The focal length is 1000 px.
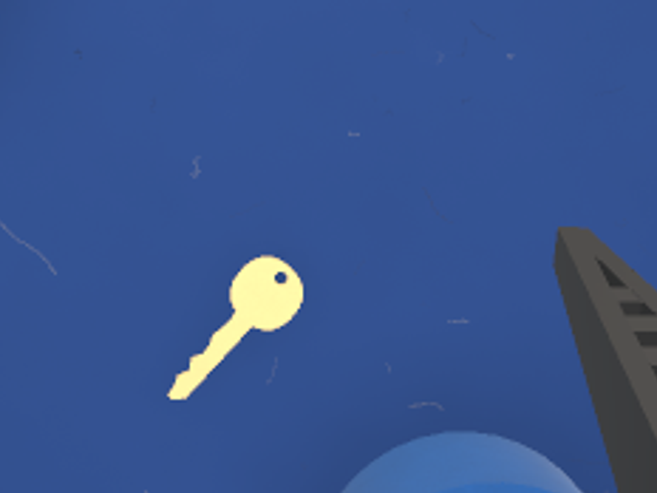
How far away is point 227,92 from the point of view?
0.30 m

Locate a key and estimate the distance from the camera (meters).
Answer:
[250, 310], 0.305 meters

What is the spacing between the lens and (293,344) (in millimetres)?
310

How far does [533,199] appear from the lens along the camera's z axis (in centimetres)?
30.9

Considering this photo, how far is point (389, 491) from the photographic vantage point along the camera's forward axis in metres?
0.28

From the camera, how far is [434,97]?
1.001 feet

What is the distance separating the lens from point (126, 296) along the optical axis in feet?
1.01

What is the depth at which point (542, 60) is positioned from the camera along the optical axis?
0.30 m

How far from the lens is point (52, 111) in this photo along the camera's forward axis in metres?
0.30
